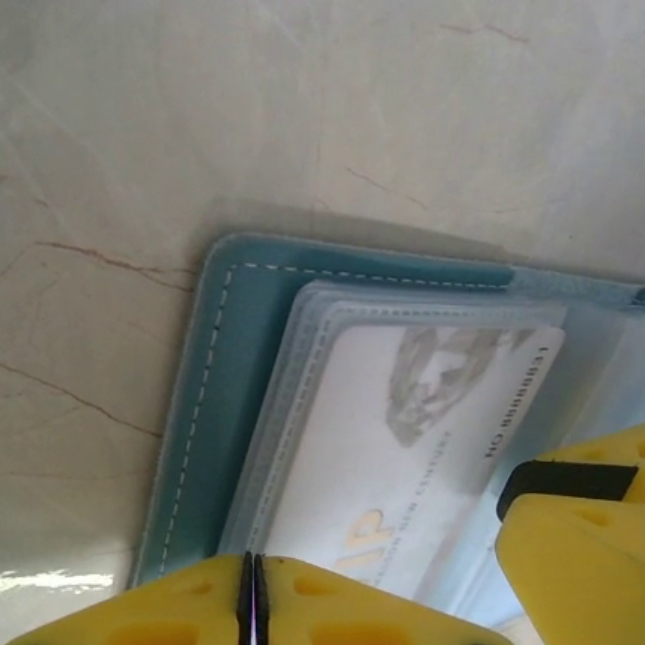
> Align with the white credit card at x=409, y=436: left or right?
Right
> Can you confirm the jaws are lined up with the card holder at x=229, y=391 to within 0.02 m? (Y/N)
N
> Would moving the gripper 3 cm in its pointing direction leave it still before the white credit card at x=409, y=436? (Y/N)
N
